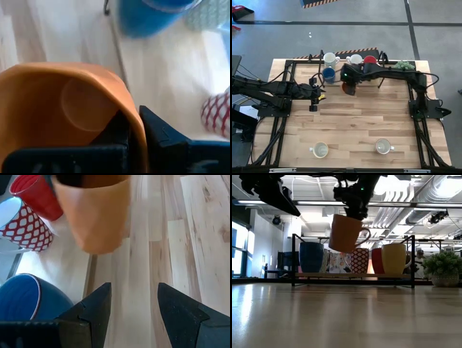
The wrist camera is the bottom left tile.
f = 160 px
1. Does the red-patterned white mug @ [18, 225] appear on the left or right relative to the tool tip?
left
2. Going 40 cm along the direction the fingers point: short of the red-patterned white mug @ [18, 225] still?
no
